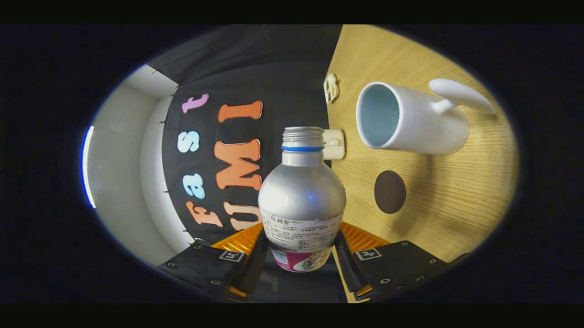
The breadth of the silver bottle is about 6 centimetres.
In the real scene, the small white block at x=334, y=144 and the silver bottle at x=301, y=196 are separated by 38 centimetres, point to point.
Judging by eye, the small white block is 43 centimetres from the camera.
